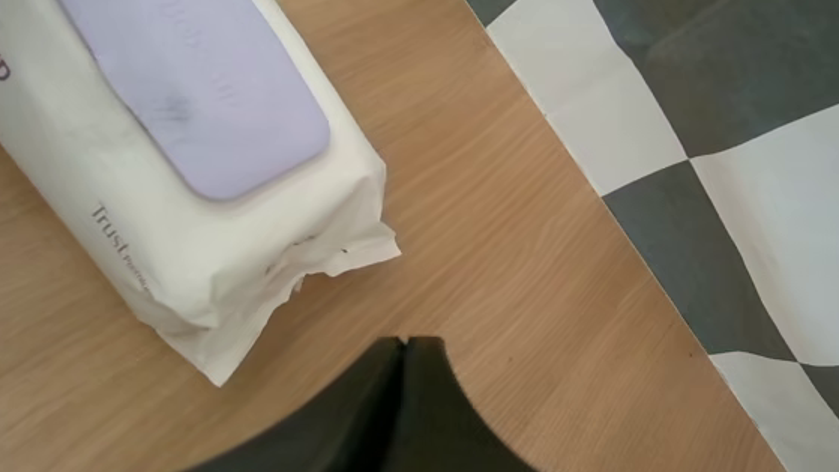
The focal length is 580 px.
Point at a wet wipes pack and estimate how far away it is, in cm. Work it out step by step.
Position in the image: (167, 110)
Edge pixels: (42, 194), (287, 20)
Size in the image = √((287 - 42)² + (194 - 20)²) = 301 px
Actual size ≈ 12.0 cm
Distance = focal length × actual size / size in the image = 580 × 12.0 / 301 = 23.1 cm
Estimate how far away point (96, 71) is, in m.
0.208
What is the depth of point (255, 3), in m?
0.253
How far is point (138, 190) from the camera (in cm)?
20.9
